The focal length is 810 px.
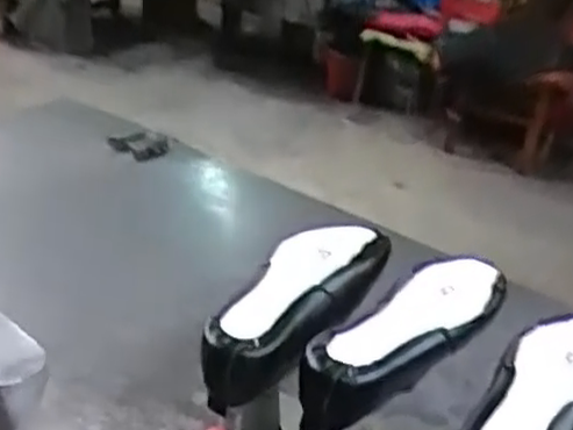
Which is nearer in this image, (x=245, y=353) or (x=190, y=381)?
(x=245, y=353)

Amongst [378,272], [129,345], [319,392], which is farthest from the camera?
[129,345]

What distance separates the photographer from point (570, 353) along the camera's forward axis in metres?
0.732

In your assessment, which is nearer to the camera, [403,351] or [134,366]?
[403,351]

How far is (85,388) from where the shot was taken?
2.914ft

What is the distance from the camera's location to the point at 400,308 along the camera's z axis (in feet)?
2.558

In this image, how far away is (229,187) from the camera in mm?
1476

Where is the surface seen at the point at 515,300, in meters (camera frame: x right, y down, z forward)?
(0.314, 0.118, 1.119)

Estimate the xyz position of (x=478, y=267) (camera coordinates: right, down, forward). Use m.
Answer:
(0.198, 0.055, 0.843)

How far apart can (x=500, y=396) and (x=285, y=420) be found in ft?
0.854

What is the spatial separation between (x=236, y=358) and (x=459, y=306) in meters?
0.240

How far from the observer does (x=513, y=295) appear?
3.731 feet

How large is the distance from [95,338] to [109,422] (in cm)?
15.8

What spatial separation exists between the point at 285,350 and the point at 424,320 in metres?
0.146

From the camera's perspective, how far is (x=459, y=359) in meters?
0.992

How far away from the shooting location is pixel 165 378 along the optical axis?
0.915 m

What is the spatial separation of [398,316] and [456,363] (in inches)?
9.88

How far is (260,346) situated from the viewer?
2.301 ft

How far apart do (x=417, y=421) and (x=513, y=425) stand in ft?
0.680

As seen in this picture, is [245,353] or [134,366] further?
[134,366]

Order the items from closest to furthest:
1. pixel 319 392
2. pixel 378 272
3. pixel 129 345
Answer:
pixel 319 392 < pixel 378 272 < pixel 129 345

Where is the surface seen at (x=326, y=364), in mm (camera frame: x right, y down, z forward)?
(34, 130, 698)

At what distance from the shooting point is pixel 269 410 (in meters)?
0.807
